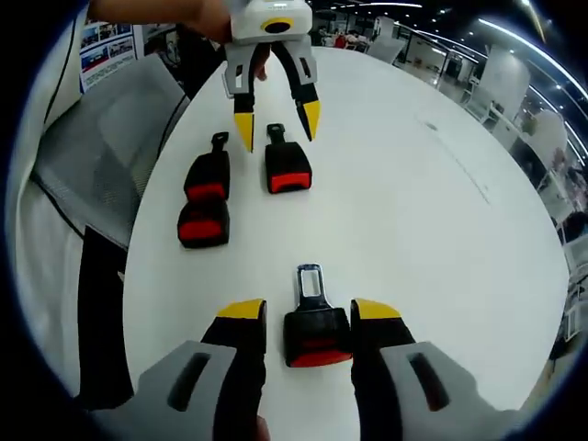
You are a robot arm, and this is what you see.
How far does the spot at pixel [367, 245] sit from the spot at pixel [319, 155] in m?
0.151 m

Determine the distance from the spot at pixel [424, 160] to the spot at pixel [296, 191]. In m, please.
0.267 m

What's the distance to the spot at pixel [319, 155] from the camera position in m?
0.274 m

